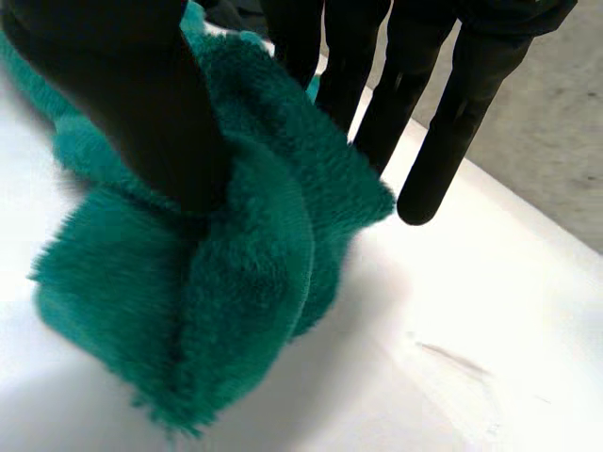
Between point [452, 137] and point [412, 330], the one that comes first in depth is point [452, 137].
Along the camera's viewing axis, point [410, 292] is 209 millimetres out.
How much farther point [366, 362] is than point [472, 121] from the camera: 23 millimetres.
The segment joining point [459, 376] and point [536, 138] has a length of 539 millimetres.
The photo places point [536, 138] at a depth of 574 millimetres.
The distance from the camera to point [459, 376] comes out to 173 millimetres.
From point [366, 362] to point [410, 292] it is 69 millimetres.
